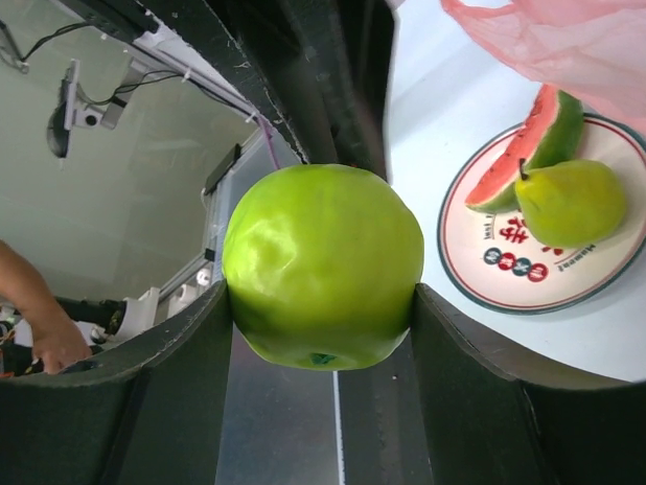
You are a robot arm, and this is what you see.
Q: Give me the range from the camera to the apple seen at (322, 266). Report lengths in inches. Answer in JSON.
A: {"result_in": 4.7}
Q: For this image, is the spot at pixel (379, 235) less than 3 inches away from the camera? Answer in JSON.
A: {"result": false}
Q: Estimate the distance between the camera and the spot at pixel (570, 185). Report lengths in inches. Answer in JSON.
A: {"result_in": 11.9}
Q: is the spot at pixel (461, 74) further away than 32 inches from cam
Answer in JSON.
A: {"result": false}
